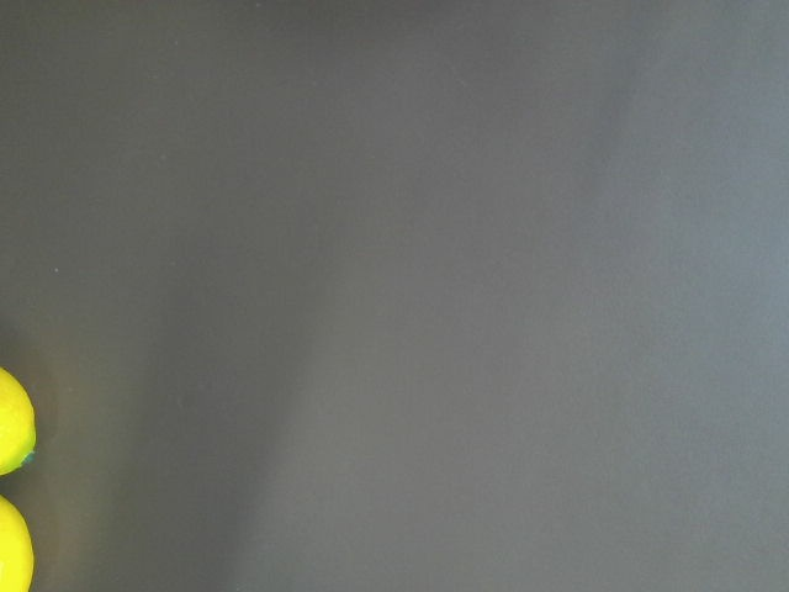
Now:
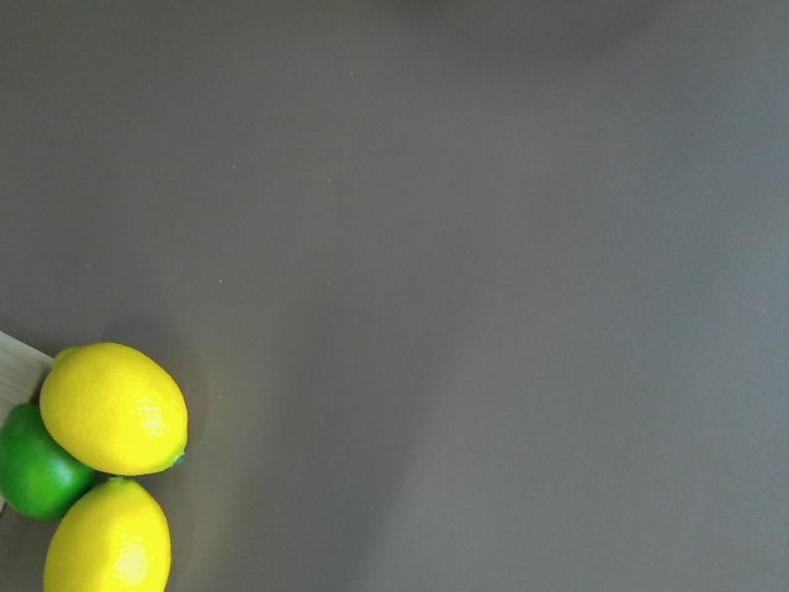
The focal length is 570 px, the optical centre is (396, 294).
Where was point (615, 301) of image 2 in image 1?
[456, 259]
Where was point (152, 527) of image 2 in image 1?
[5, 529]
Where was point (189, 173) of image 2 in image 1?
[9, 157]
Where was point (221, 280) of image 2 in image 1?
[57, 269]
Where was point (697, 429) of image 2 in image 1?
[536, 372]
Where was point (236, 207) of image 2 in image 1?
[65, 191]
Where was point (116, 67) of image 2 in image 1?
out of view
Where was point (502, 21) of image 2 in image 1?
out of view
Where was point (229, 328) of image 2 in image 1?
[72, 318]
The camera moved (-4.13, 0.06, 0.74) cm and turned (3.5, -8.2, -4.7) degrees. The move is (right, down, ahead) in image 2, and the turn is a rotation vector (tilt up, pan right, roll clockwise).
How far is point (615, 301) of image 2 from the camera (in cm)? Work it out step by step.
Match in image 1: (456, 259)
Lens distortion: small
With the camera's turn undone = (456, 259) rotated by (-3.5, 8.2, 4.7) degrees = (541, 302)
Shift in x = 541 - 615 = -74 px
Pixels from centre = 541 - 396 = 145 px
Depth = (focal length * move right - pixels from centre * move ahead) / shift = (570 * (-4.13) - 145 * 0.74) / (-74) = (-2354.1 - 107.3) / (-74) = -2461.4 / (-74) = 33.3 cm
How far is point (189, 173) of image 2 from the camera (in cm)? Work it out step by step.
Match in image 1: (9, 157)
Lens distortion: small
With the camera's turn undone = (9, 157) rotated by (-3.5, 8.2, 4.7) degrees = (132, 177)
Shift in x = 132 - 189 = -57 px
Pixels from centre = 132 - 396 = -264 px
Depth = (focal length * move right - pixels from centre * move ahead) / shift = (570 * (-4.13) - (-264) * 0.74) / (-57) = (-2354.1 - (-195.36)) / (-57) = -2158.74 / (-57) = 37.9 cm
